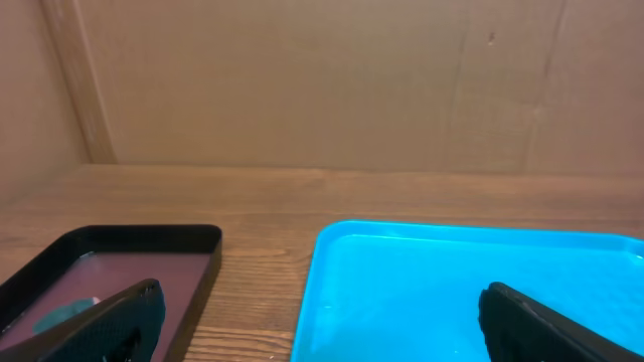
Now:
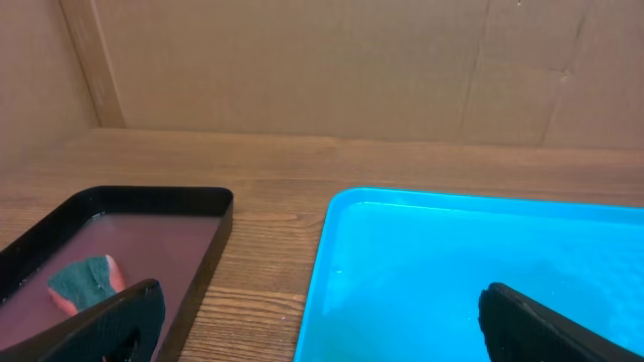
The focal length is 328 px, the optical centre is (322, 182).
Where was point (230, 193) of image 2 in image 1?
[219, 230]
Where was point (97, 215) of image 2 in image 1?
[85, 255]
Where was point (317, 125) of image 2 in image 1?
[305, 158]
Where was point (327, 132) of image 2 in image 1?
[315, 164]
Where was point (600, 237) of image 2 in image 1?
[579, 264]
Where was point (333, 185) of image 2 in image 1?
[321, 218]
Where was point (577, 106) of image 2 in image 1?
[551, 135]
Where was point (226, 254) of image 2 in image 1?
[215, 292]
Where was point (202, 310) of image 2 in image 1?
[190, 351]
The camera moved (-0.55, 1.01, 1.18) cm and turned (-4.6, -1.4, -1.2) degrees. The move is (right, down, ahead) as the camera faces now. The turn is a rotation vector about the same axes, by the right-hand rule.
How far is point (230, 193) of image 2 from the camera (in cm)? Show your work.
Same point in image 1: (219, 230)
Lens distortion: small
Without the rotation = (219, 230) rotated by (4.6, 1.4, 1.2) degrees = (228, 201)
Disparity in y = 201 - 193 = 8 px, too small to triangulate
Depth ≈ 36.8 cm
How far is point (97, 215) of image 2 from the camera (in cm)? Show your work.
Same point in image 1: (85, 255)
Lens distortion: small
Without the rotation = (85, 255) rotated by (4.6, 1.4, 1.2) degrees = (99, 222)
Disparity in y = 222 - 215 = 7 px, too small to triangulate
Depth ≈ 38.8 cm
